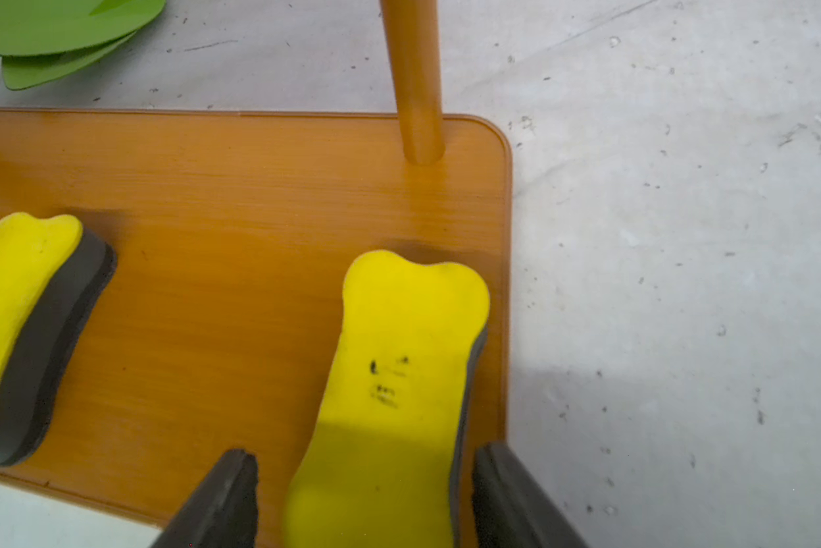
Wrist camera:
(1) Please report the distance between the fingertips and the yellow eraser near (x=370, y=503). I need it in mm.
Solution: 7 mm
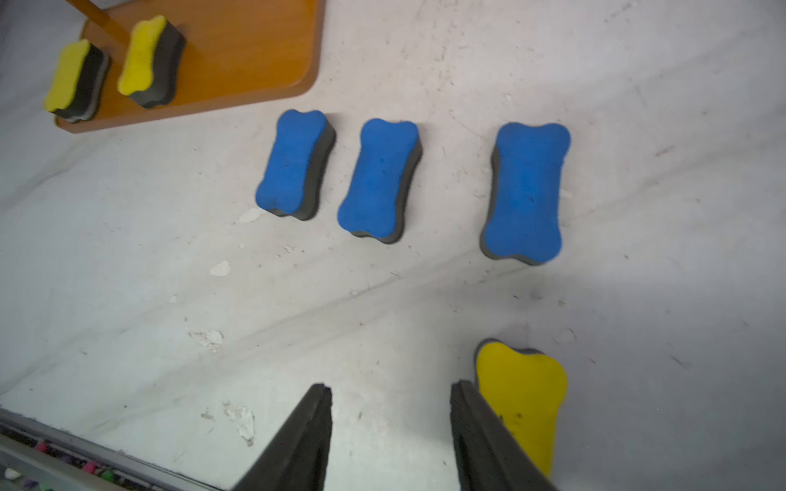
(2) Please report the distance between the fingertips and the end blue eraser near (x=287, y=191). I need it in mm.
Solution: 134 mm
